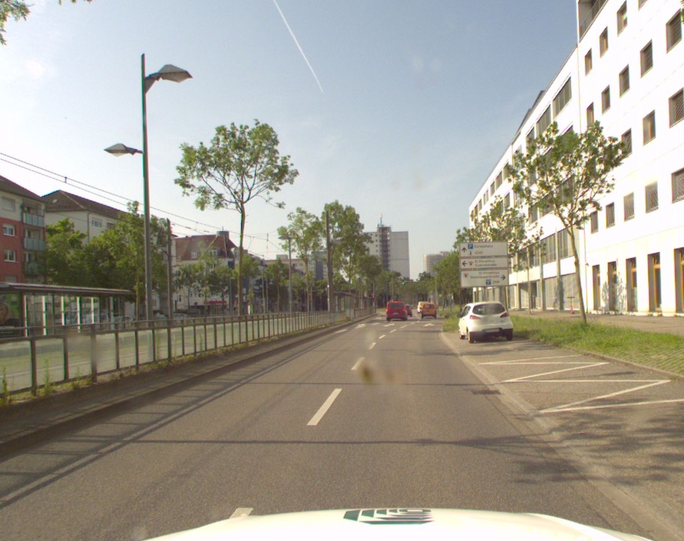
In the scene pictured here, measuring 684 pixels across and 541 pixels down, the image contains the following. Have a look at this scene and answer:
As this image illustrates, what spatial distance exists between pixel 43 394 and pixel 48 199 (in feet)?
247

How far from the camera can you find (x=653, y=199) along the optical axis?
26.5m

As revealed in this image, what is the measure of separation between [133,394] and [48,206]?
73.2m

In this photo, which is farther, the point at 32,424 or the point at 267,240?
the point at 267,240

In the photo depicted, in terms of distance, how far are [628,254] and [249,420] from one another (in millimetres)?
27902

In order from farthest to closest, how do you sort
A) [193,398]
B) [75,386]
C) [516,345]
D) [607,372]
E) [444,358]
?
1. [516,345]
2. [444,358]
3. [607,372]
4. [193,398]
5. [75,386]

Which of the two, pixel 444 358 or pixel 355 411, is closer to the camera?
pixel 355 411

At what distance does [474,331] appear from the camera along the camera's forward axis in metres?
19.5

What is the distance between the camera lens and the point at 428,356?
15465 millimetres

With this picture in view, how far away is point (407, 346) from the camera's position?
19.0 metres

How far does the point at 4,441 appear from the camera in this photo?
593 centimetres

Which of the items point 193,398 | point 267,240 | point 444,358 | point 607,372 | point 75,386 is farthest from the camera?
point 267,240

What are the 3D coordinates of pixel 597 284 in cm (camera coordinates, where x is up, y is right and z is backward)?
(-95, 1709, -3429)

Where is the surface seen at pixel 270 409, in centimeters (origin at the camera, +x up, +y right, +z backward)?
(-208, -104, -801)

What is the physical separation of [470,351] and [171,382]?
968 cm

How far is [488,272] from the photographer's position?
29.7m

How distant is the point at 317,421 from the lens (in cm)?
708

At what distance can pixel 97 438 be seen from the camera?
640cm

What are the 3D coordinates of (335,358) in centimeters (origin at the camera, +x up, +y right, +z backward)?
(-253, -14, -1524)

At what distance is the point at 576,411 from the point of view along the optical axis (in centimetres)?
704

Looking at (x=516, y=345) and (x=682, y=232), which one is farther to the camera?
(x=682, y=232)

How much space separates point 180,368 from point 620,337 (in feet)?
39.0

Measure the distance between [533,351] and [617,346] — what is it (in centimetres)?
239
